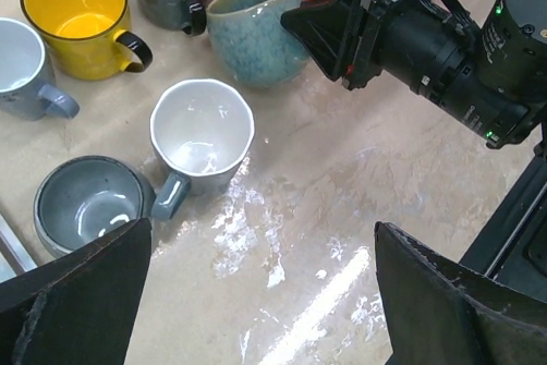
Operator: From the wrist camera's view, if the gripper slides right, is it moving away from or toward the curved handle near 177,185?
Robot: away from
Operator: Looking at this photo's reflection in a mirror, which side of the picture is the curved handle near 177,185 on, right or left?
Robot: right
